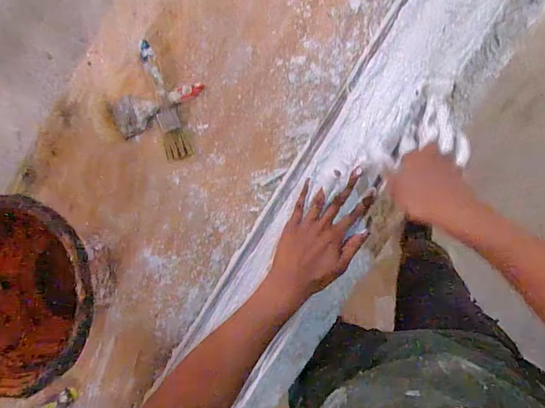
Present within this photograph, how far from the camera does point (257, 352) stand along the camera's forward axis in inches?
17.11

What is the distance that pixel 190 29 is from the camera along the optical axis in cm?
61.2

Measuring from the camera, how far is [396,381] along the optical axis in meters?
0.383

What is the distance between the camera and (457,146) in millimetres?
469

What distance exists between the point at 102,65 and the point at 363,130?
45.5cm

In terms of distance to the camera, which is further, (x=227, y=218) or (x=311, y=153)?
(x=227, y=218)

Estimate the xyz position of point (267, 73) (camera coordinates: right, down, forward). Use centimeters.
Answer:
(-0.9, -21.2, 59.2)

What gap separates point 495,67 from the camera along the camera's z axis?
0.553 meters

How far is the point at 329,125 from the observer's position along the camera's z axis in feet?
1.728

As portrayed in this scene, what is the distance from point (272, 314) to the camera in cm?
45.9

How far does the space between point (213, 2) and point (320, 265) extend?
465mm

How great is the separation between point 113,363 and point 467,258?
1360 millimetres

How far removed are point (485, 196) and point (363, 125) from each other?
1311 mm

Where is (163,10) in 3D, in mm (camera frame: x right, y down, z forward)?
(-185, -328, 619)

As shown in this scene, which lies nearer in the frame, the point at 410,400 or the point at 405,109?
the point at 410,400

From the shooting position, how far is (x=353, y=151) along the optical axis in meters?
0.516

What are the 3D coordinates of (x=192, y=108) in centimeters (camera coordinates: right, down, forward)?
(-13.2, -15.8, 60.2)

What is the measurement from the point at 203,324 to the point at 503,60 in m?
0.605

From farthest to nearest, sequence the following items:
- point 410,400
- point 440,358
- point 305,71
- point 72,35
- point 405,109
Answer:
point 72,35, point 305,71, point 405,109, point 440,358, point 410,400

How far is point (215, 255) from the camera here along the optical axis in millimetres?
596

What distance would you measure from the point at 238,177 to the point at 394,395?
37.5 centimetres

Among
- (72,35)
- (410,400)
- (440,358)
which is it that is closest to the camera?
(410,400)

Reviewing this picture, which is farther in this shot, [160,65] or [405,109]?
[160,65]
